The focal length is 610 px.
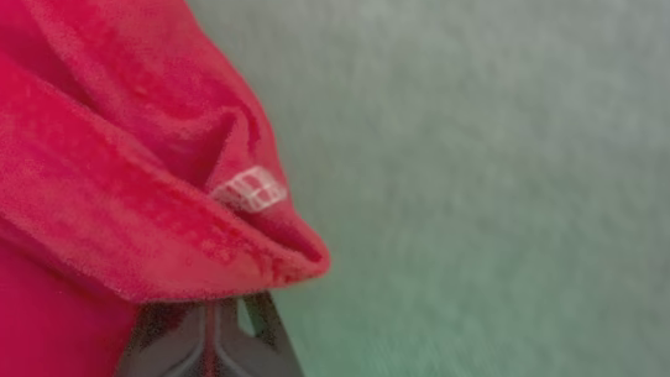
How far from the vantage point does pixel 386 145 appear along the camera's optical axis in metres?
0.128

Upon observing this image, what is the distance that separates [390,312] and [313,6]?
0.208ft

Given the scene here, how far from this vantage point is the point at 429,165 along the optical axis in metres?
0.132

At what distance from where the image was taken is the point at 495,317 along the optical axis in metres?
0.137

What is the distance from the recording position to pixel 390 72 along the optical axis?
129 millimetres

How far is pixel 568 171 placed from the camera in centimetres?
14.2

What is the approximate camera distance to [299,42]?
0.122m

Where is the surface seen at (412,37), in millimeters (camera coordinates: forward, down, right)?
(130, -31, 15)

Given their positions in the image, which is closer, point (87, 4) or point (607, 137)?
point (87, 4)

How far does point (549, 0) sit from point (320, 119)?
0.190 feet

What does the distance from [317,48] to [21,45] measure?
0.187ft

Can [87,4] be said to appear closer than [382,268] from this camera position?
Yes

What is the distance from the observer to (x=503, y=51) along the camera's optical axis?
13.7 centimetres

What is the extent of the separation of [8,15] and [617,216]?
0.431 feet

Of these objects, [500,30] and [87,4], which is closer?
[87,4]

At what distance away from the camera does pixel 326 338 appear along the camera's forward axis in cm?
12.5

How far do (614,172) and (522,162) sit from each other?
0.022m

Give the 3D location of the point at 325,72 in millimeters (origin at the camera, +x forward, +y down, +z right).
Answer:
(124, -23, -2)

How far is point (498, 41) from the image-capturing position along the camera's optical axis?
0.450 feet

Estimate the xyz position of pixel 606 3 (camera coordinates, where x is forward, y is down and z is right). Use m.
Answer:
(0.146, -0.041, 0.058)
